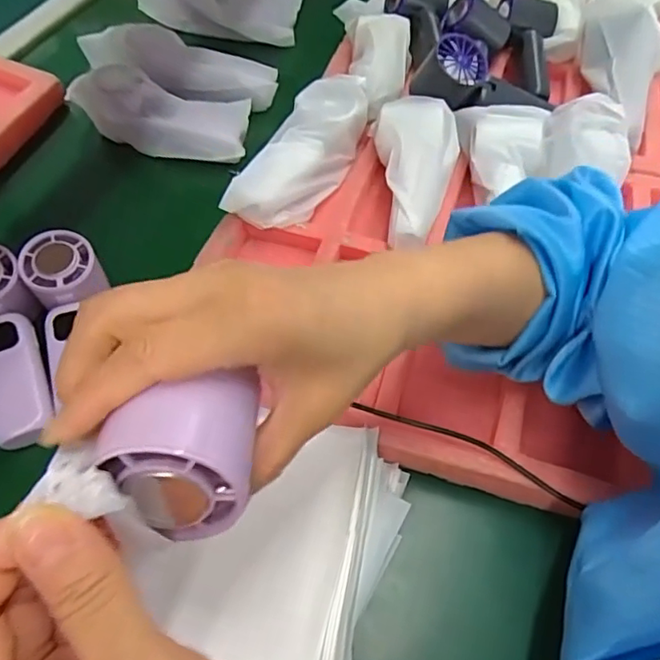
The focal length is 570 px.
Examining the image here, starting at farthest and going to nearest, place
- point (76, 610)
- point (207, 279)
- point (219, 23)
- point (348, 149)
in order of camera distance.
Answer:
1. point (219, 23)
2. point (348, 149)
3. point (207, 279)
4. point (76, 610)

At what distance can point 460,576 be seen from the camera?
0.380 m

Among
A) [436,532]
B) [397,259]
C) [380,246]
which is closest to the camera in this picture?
[397,259]

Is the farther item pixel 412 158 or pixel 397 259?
pixel 412 158

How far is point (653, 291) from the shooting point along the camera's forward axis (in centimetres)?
27.2

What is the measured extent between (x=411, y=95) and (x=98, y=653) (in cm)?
51.0

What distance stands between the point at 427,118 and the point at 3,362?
388 mm

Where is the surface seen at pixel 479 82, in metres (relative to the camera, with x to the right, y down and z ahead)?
(0.135, -0.223, 0.512)

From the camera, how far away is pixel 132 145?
559 mm

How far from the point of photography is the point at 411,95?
0.531m

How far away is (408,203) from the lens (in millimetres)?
461

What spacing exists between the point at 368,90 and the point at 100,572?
1.540 feet

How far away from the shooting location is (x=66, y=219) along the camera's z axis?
0.588 metres

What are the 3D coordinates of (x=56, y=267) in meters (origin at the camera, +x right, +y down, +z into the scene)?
(-0.199, -0.045, 0.414)

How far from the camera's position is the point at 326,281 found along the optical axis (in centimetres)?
22.8

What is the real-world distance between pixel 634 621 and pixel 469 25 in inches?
22.34

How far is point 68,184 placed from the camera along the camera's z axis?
56.8 cm

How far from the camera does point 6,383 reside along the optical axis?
15.49 inches

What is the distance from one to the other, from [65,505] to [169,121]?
47.0 centimetres

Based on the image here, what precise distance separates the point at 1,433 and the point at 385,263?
0.951 feet

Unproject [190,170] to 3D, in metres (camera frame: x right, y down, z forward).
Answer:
(-0.143, -0.164, 0.582)

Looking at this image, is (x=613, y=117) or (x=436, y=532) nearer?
(x=436, y=532)

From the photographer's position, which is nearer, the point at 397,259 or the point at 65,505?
the point at 65,505
